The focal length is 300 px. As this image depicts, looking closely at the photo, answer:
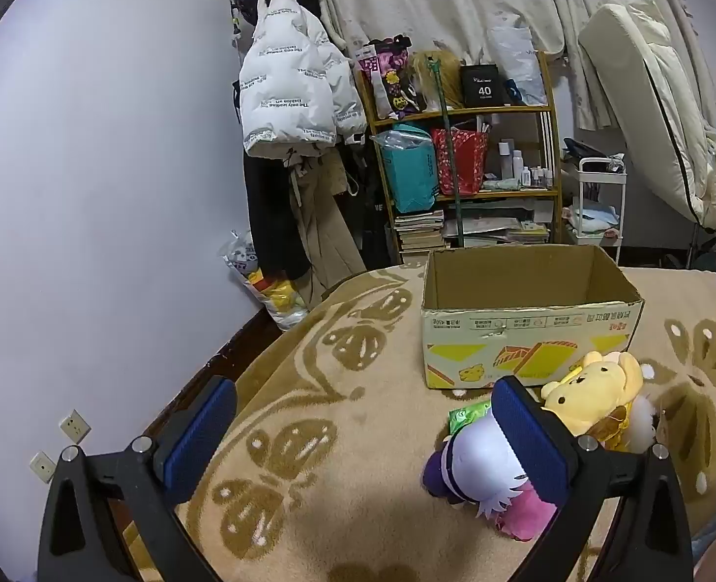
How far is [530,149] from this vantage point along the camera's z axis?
105.2cm

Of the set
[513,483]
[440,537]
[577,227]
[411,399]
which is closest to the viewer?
[513,483]

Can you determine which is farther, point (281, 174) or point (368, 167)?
point (368, 167)

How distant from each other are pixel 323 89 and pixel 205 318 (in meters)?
0.918

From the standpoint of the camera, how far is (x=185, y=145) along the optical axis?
0.931 meters

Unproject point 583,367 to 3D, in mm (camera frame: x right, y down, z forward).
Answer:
(202, 69, 211)

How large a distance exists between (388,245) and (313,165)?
452 mm

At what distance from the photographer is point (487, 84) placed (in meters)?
0.815

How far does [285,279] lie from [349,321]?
688 mm

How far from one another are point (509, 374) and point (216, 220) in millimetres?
1148

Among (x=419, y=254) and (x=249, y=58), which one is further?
(x=419, y=254)

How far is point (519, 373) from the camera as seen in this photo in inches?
11.21

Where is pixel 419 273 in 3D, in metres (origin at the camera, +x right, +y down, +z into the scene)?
(0.125, -0.035, 0.610)

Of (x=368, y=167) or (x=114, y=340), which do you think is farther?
(x=368, y=167)

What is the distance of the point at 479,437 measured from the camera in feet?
0.611

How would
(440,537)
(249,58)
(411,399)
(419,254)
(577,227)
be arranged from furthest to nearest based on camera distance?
1. (419,254)
2. (577,227)
3. (249,58)
4. (411,399)
5. (440,537)

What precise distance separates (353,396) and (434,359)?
0.388 feet

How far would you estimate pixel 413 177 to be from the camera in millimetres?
1018

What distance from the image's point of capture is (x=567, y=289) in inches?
13.99

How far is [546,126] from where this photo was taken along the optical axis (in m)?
0.936

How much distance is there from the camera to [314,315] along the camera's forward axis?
578mm

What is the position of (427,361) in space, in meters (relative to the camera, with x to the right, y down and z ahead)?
(0.072, 0.074, 0.306)

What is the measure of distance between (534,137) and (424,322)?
1236 millimetres
